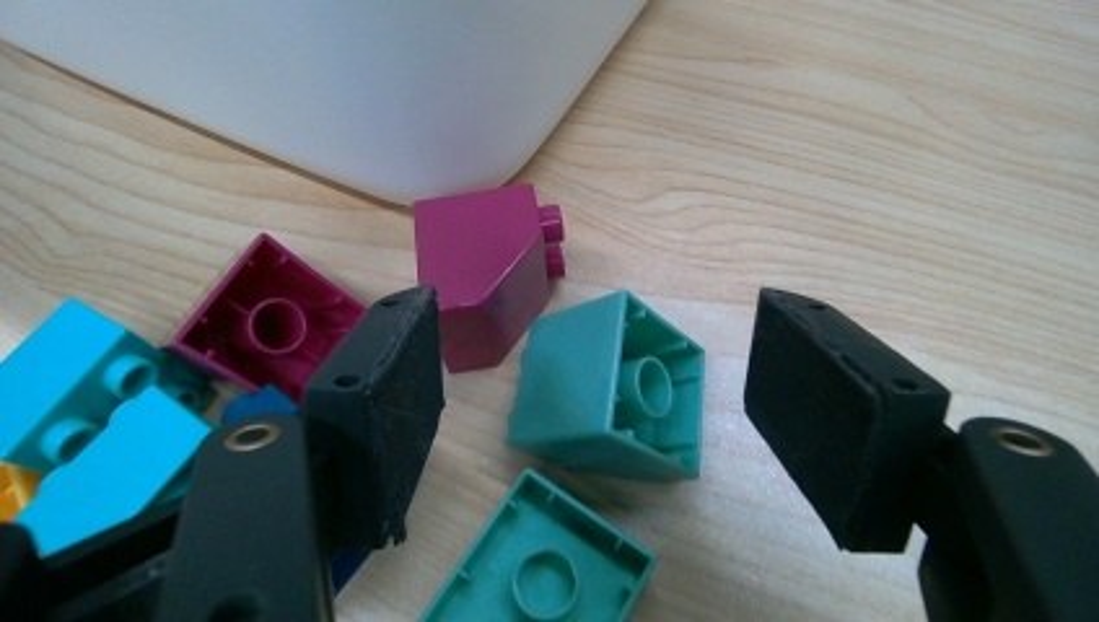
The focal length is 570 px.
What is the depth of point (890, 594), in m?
0.116
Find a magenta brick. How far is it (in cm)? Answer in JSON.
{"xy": [491, 260], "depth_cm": 12.5}
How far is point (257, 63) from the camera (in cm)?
12.9
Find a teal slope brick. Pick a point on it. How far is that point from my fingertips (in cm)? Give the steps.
Where the fingertips would meet: pixel (592, 343), depth ≈ 11.2 cm
Teal slope brick: pixel (607, 400), depth ≈ 10.7 cm
Ahead = object depth - fingertip depth = 10.7 - 11.2 = -0.5 cm
Right of the fingertips ≈ 0.2 cm
Down from the fingertips ≈ 1.0 cm
Straight-line distance = sqrt(ahead^2 + right^2 + down^2) = sqrt((-0.5)^2 + 0.2^2 + 1.0^2) = 1.1 cm
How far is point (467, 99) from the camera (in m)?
0.128
